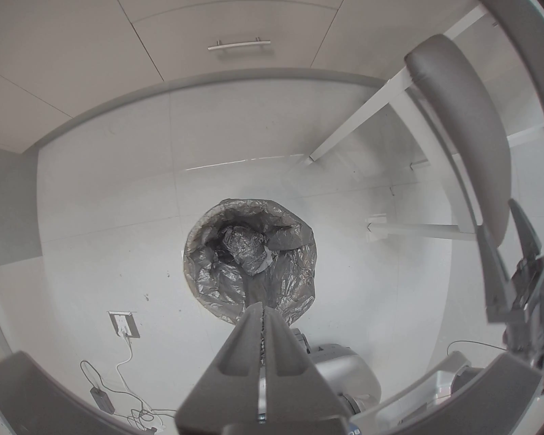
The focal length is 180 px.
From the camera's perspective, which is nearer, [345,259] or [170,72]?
[170,72]

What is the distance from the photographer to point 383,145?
62.6 cm

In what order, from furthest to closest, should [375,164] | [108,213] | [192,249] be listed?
[375,164] → [108,213] → [192,249]

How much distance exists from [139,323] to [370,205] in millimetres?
979

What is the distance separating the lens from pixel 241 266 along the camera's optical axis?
0.42 metres

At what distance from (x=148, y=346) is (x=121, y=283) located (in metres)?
0.28

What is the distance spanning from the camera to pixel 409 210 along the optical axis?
65.4 cm

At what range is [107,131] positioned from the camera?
454mm

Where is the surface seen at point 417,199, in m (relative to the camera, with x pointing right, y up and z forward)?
(0.662, 0.080, 0.663)

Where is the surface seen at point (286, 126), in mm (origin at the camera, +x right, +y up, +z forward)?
(53, 313, 562)

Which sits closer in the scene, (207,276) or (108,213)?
(207,276)

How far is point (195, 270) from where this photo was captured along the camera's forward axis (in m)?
0.29

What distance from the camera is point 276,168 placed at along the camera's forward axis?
1.831ft

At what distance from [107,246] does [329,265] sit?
31.57 inches

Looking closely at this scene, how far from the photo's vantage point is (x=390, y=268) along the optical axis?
0.64 metres

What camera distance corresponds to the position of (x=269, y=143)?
1.815ft

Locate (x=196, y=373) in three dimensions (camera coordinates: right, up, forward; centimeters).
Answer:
(-28.9, -62.7, 51.4)

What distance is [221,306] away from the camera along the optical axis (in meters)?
0.29

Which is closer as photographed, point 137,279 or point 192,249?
point 192,249

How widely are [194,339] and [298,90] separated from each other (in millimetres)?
992

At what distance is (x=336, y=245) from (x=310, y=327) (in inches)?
12.83

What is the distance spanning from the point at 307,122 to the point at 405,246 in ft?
2.13

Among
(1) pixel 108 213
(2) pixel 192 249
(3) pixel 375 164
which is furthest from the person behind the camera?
(3) pixel 375 164
